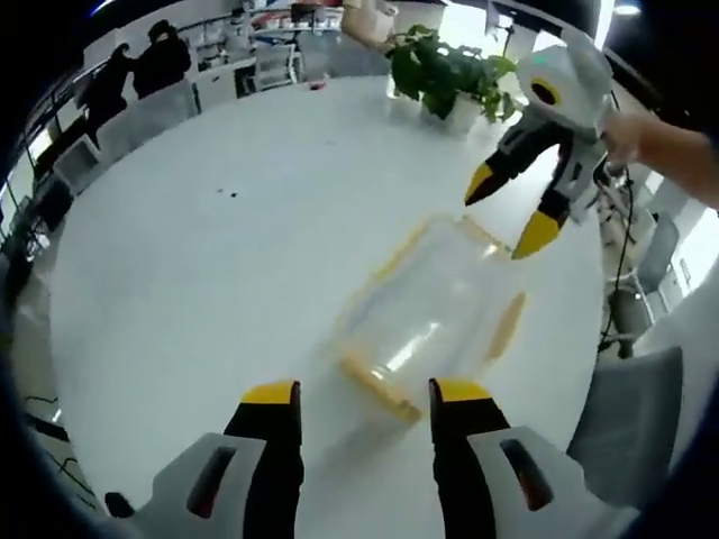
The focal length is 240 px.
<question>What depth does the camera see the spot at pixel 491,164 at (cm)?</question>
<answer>Roughly 19.8 cm</answer>
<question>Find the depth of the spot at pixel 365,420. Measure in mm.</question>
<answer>Roughly 177 mm</answer>
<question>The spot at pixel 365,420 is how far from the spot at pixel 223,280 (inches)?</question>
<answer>Roughly 8.1 in</answer>
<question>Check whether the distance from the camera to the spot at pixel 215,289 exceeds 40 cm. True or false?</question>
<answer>False</answer>
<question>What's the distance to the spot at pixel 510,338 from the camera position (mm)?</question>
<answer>Roughly 233 mm</answer>
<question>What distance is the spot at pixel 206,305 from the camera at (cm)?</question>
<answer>Roughly 21.4 cm</answer>
